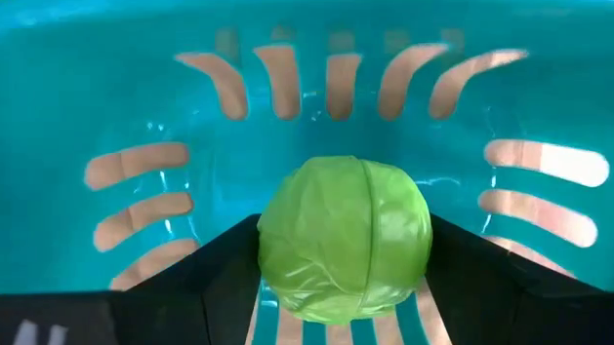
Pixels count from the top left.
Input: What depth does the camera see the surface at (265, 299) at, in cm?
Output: That's 15.8 cm.
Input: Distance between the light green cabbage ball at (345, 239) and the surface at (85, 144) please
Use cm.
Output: roughly 9.6 cm
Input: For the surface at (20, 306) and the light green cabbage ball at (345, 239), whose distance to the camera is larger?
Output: The light green cabbage ball at (345, 239) is deeper.
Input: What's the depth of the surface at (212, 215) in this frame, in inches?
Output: 6.9 in, roughly.
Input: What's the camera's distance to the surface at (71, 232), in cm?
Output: Depth: 11.5 cm.
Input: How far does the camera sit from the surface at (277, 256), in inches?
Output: About 3.3 in.
